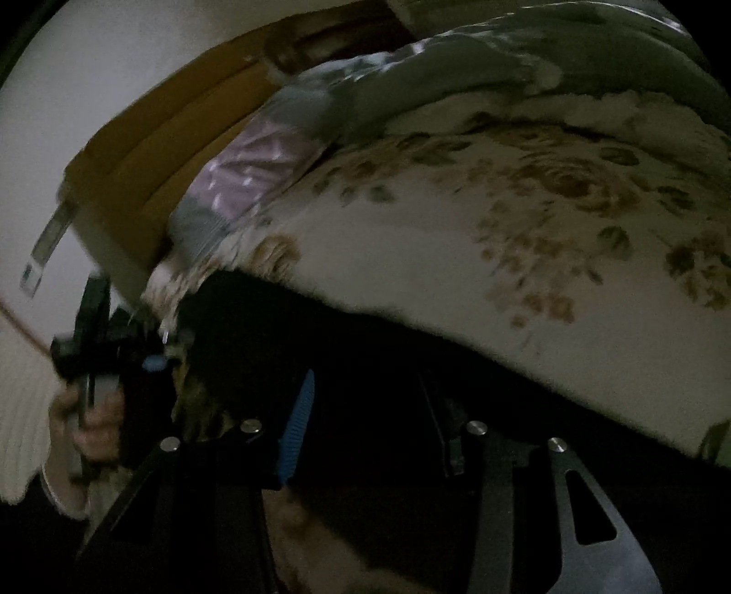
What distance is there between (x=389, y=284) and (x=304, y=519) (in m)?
0.228

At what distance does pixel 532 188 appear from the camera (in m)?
0.277

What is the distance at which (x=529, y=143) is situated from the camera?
13.36 inches

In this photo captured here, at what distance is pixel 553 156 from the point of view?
0.295 m

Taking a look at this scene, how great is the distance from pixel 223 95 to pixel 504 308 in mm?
1067

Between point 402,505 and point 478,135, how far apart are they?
1.804ft

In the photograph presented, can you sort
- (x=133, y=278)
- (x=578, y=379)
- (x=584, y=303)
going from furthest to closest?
(x=133, y=278) > (x=584, y=303) > (x=578, y=379)

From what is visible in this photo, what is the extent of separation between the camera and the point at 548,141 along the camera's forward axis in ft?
1.059

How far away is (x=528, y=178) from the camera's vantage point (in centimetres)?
29.2

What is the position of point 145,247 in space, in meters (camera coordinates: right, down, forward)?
(-0.699, -0.180, 0.697)

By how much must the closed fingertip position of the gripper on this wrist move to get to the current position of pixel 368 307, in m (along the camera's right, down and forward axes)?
(0.004, -0.033, 0.148)

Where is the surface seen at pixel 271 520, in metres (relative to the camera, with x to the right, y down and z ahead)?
(-0.077, 0.181, 0.174)

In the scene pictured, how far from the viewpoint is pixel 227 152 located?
68.2cm

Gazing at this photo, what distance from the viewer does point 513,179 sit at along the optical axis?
30.4cm

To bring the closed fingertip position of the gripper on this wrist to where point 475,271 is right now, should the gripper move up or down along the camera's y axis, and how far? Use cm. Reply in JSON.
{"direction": "up", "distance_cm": 6.6}

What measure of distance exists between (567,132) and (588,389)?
0.439m

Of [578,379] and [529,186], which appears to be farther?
[529,186]

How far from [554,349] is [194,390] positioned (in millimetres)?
394

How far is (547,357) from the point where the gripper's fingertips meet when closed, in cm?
13.3

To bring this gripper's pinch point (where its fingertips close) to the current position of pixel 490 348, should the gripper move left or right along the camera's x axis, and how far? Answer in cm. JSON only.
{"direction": "right", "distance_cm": 9.3}

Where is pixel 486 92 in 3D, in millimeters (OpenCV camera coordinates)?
(224, -382, 365)

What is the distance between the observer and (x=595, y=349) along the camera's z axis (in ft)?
0.488

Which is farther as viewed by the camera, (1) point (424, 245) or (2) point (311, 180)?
(2) point (311, 180)

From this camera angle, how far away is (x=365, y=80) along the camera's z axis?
1.680 feet

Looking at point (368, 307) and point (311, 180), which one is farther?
point (311, 180)

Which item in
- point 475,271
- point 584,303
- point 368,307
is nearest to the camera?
point 584,303

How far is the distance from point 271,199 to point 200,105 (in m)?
0.530
